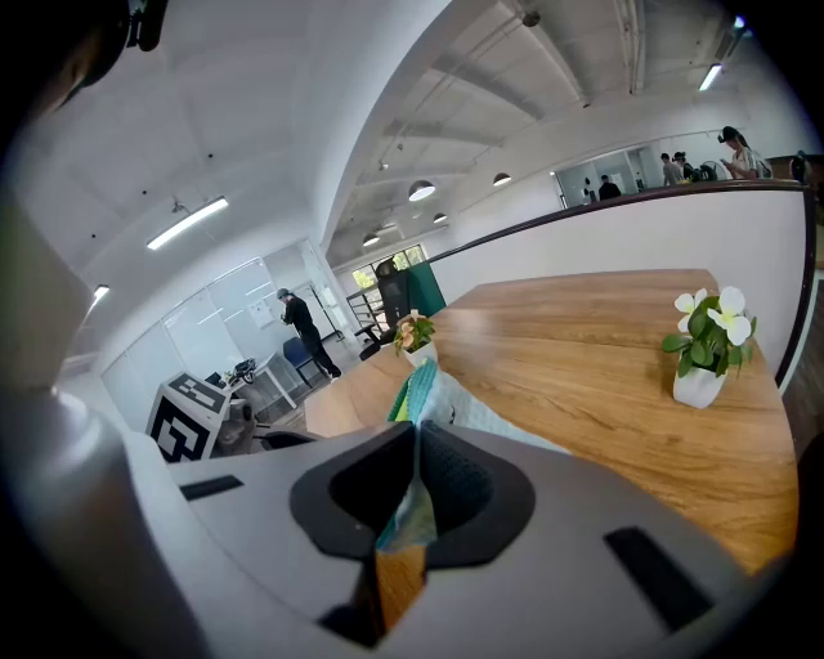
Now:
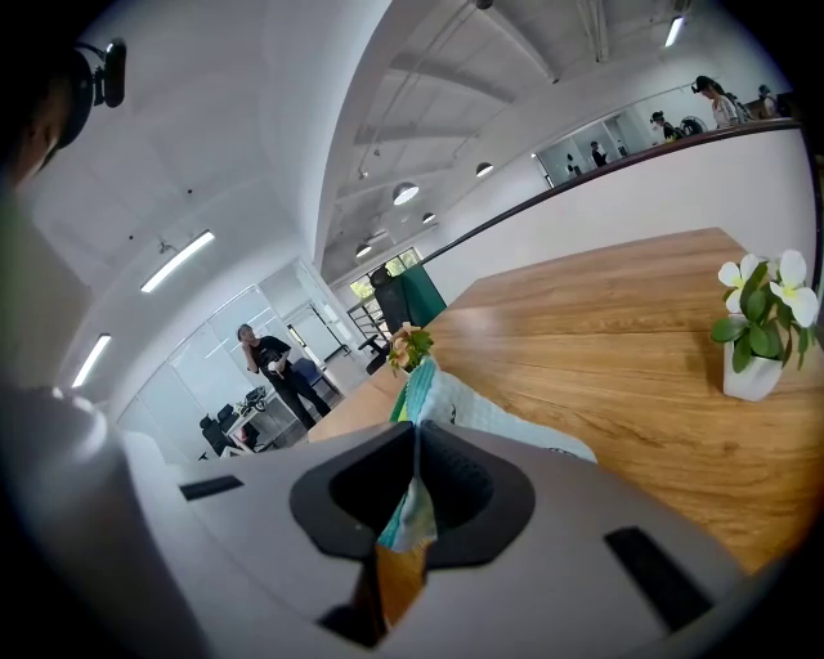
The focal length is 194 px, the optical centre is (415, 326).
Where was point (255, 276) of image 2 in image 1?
[261, 249]
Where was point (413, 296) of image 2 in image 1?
[416, 292]
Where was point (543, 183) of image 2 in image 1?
[558, 202]
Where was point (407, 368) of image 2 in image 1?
[409, 350]
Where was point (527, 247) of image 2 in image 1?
[528, 262]
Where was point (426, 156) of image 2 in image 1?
[447, 158]
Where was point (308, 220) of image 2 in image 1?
[322, 203]
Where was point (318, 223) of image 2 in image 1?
[332, 207]
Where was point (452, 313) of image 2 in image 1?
[451, 311]
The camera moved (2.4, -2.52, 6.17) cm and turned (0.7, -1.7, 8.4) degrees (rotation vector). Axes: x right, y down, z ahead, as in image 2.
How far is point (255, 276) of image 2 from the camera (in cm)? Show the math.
Match in image 1: (261, 249)
Lens distortion: too large to triangulate
Depth by eye: about 269.6 cm
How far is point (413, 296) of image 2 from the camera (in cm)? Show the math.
Match in image 1: (416, 292)
Lens distortion: small
With the camera's turn undone = (416, 292) rotated by (-0.7, 1.7, -8.4) degrees = (417, 294)
Shift in x = 417 - 413 = 4 px, too small to triangulate
Depth by eye: about 154.2 cm
